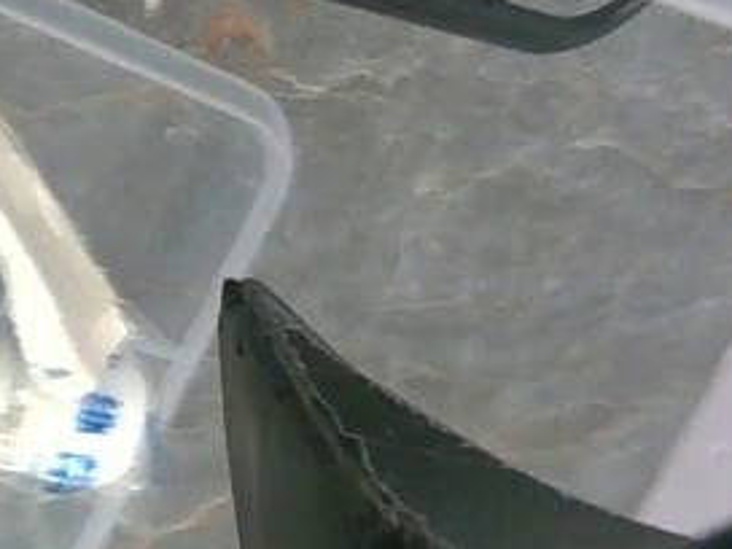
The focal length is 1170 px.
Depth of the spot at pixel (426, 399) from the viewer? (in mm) 354 mm
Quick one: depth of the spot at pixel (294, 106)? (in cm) 27.4 cm
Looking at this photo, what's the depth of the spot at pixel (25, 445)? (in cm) 22.8 cm
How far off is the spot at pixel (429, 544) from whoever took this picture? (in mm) 68 mm
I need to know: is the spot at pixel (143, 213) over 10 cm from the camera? yes
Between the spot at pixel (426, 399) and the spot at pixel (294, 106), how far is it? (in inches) 4.5 in
